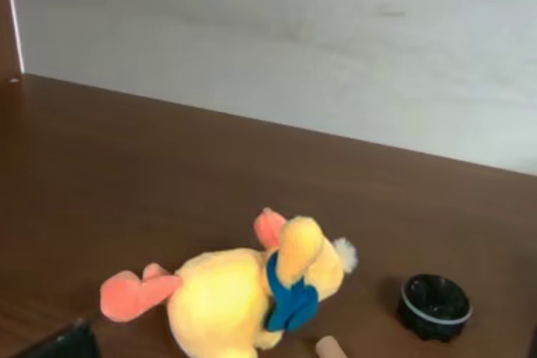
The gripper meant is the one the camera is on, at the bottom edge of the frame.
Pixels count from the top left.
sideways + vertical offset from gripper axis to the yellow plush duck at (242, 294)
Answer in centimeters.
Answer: left: 4.4 cm and down: 10.2 cm
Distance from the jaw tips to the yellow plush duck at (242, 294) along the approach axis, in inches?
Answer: 5.5 in
